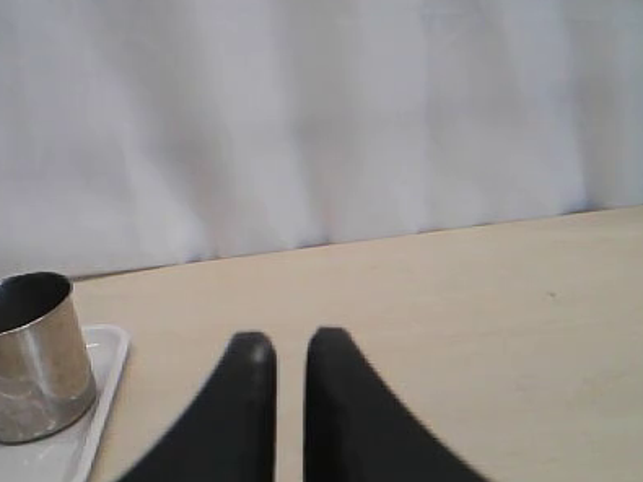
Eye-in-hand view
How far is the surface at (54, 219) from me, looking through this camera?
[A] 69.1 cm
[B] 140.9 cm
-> [A]
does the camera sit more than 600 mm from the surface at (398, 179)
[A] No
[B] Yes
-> [B]
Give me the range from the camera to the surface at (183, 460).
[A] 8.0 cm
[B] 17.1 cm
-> [A]
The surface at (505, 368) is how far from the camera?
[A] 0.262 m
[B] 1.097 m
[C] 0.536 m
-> [C]
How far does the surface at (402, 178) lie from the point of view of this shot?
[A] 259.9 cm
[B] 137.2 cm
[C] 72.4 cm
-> [C]
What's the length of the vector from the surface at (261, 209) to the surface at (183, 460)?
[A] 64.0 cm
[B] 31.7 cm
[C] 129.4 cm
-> [A]
